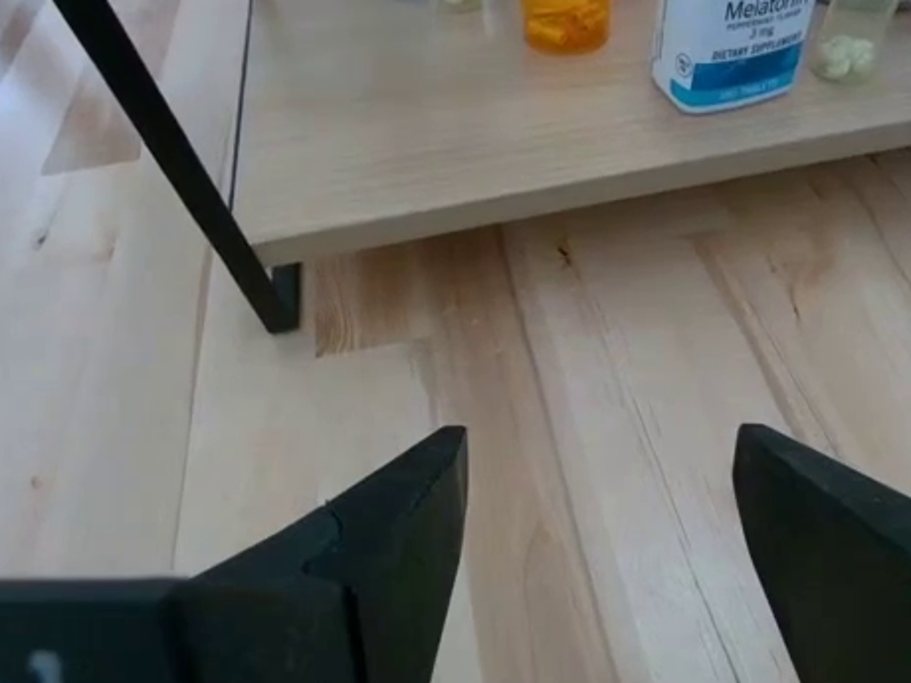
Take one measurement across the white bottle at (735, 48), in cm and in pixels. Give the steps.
Physical size ≈ 5.3 cm
Endpoints: (654, 48), (801, 48)
Apparent size = 801 - 654 = 147 px
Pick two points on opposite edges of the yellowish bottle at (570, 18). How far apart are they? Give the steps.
Physical size ≈ 3.6 cm
Endpoints: (523, 18), (608, 18)
Apparent size = 608 - 523 = 85 px
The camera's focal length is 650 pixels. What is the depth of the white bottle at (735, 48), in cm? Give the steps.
Distance from the camera = focal length × physical size / apparent size = 650 × 5.3 / 147 = 23.4 cm
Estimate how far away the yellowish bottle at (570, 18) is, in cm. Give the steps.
Distance from the camera = focal length × physical size / apparent size = 650 × 3.6 / 85 = 27.5 cm
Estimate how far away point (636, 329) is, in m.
0.24
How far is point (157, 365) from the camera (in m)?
0.24
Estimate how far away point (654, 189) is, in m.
0.24
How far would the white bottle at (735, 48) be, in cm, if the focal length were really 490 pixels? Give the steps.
Distance from the camera = focal length × physical size / apparent size = 490 × 5.3 / 147 = 17.7 cm
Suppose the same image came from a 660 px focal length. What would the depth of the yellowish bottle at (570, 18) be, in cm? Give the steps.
Distance from the camera = focal length × physical size / apparent size = 660 × 3.6 / 85 = 28.0 cm
